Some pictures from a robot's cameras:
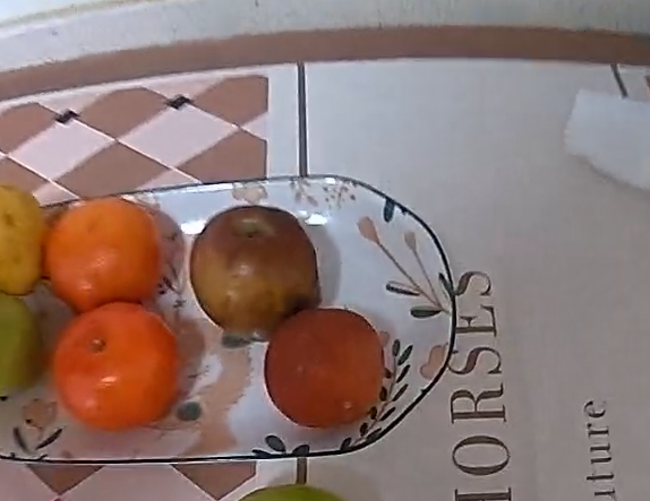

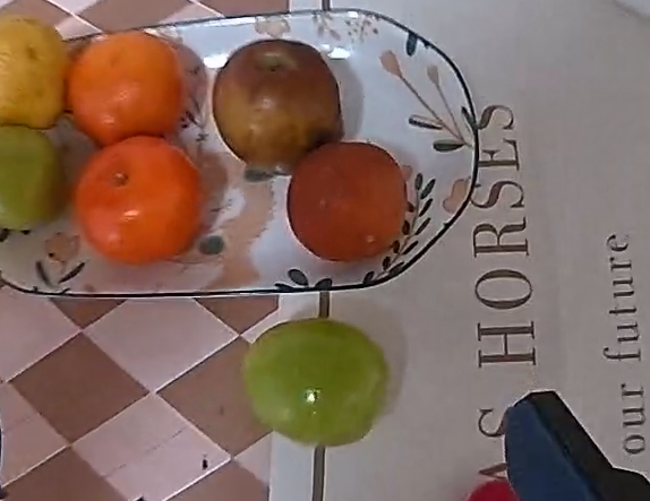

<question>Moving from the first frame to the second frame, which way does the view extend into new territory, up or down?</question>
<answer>down</answer>
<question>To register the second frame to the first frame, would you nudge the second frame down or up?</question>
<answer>down</answer>
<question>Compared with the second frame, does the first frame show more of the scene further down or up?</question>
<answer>up</answer>
